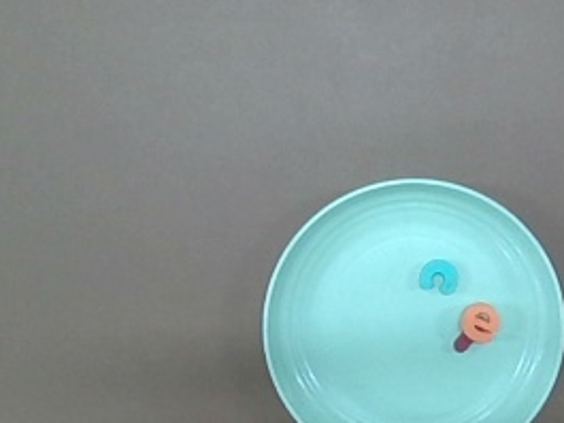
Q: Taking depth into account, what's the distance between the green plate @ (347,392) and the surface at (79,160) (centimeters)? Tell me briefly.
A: The distance is about 23.8 cm.
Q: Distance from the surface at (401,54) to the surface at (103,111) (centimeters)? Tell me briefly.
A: About 20.2 cm apart.
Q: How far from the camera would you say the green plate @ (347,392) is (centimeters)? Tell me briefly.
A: I'd estimate 55.5 cm.
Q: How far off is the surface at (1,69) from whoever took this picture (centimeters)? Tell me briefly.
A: Its depth is about 57.9 cm.
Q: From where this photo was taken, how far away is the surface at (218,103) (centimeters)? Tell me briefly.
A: Approximately 56.3 cm.
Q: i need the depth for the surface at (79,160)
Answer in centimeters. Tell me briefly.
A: About 57.6 cm from the camera.
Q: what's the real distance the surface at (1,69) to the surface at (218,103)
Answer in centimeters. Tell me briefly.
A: My estimate is 14.6 cm.
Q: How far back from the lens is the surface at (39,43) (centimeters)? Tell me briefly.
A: The camera is 57.5 cm from the surface at (39,43).
